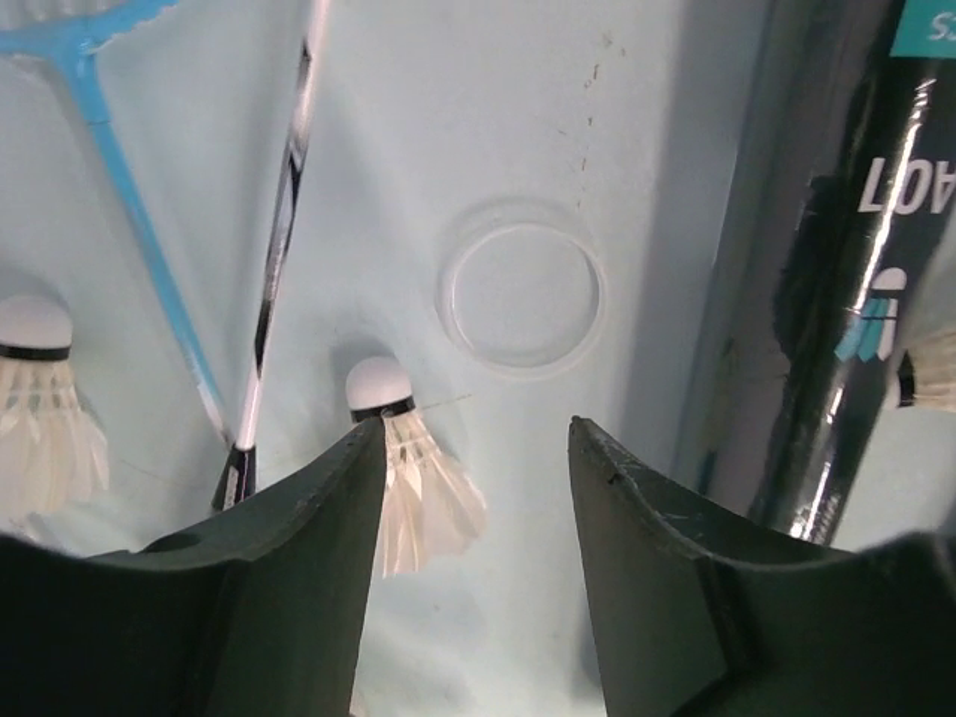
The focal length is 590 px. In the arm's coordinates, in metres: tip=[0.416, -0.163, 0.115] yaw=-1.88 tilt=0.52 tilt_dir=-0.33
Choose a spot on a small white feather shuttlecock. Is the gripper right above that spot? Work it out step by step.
Small white feather shuttlecock: pixel (923, 381)
Spot straight below the gripper: (476, 319)
Gap right in the picture ≈ 0.176 m
Gap up in the picture ≈ -0.021 m
Picture right, in the arm's axes = (cos(yaw), sin(yaw)) = (cos(-1.88), sin(-1.88)) = (-0.304, -0.953)
Picture up, in the arm's axes = (-sin(yaw), cos(yaw)) = (0.953, -0.304)
Move = gap right × picture right + gap up × picture up = 0.176 × (-0.304, -0.953) + (-0.021) × (0.953, -0.304) = (-0.074, -0.161) m
Target = tip + move = (0.416, -0.163) + (-0.074, -0.161) = (0.342, -0.324) m
Distance to move = √((-0.074)² + (-0.161)²) = 0.177 m
Lined up (within 0.02 m)? 0.177 ≥ 0.02, so no
